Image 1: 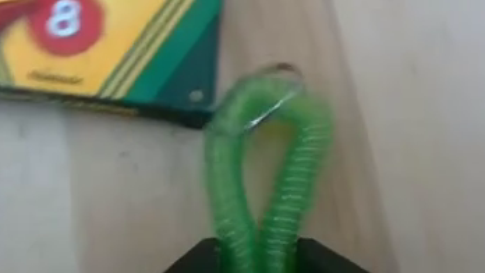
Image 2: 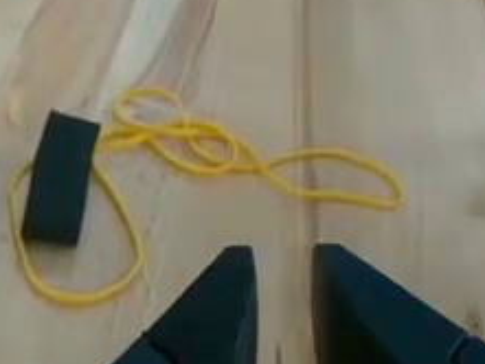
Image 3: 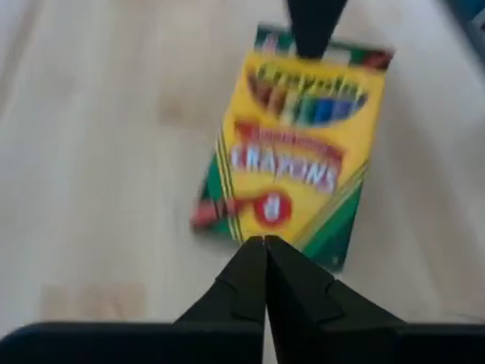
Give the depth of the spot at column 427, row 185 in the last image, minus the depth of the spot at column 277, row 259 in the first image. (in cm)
8.8
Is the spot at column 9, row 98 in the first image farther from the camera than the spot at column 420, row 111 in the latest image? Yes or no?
no
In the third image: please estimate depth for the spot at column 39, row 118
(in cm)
17.9
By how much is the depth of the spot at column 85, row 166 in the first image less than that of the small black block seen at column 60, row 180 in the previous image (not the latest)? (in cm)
15.4
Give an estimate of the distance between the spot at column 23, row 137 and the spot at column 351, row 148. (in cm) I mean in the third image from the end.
8.2
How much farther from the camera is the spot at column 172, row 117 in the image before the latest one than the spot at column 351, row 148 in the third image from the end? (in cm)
20.3
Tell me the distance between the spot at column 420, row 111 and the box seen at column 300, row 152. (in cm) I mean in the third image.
10.9
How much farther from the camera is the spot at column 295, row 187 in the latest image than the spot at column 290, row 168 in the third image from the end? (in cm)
4.5
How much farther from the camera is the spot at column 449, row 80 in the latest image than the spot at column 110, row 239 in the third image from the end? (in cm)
13.6
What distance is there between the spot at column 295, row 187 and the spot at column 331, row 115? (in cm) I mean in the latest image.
3.7
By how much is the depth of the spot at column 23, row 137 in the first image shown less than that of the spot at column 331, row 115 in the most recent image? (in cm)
5.6
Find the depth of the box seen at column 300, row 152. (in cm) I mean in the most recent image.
15.6
